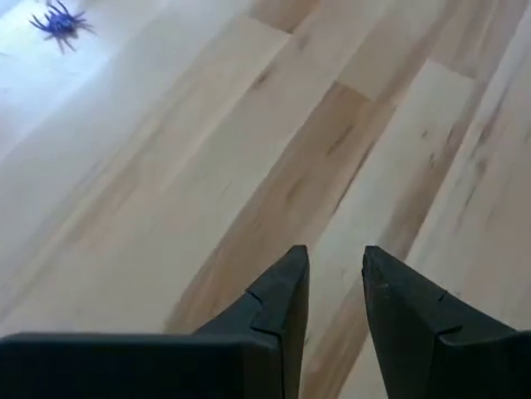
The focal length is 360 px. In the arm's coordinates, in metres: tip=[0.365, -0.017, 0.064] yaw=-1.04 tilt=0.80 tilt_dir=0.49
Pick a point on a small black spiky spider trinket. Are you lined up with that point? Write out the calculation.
Small black spiky spider trinket: at (62, 27)
Where the gripper would land if it went straight down: (322, 306)
Error right in the picture ~ -0.176 m
Error up in the picture ~ 0.182 m
Picture right, in the arm's axes = (cos(yaw), sin(yaw)) = (cos(-1.04), sin(-1.04)) = (0.506, -0.862)
Picture up, in the arm's axes = (-sin(yaw), cos(yaw)) = (0.862, 0.506)
Move = error right * picture right + error up * picture up = -0.176 * (0.506, -0.862) + 0.182 * (0.862, 0.506) = (0.068, 0.244) m
Goal = tip + move = (0.365, -0.017) + (0.068, 0.244) = (0.433, 0.227) m
Distance to move = sqrt(0.068**2 + 0.244**2) = 0.253 m
Lined up (within 0.02 m)? 0.253 >= 0.02, so no
